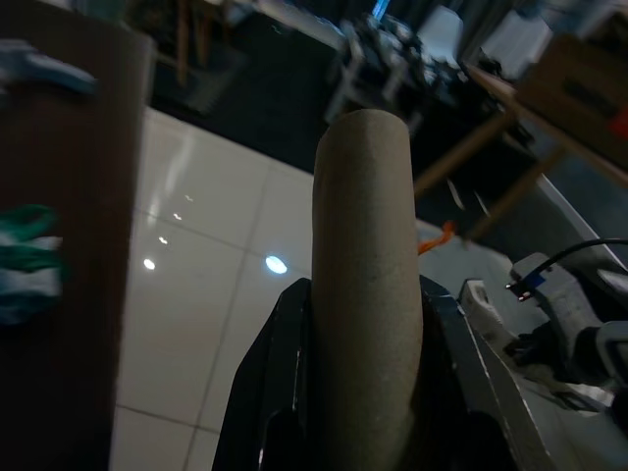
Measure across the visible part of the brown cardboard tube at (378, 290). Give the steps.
Physical size ≈ 2.2 cm
Edges: (312, 290), (419, 290)
Size in the image = 419 - 312 = 107 px
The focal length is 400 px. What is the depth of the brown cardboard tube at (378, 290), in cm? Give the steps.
Distance = focal length * physical size / size in the image = 400 * 2.2 / 107 = 8.2 cm
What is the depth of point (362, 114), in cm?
9.8
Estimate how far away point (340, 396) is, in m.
0.070
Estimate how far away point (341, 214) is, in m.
0.086
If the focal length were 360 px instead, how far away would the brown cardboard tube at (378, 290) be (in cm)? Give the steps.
Distance = focal length * physical size / size in the image = 360 * 2.2 / 107 = 7.4 cm
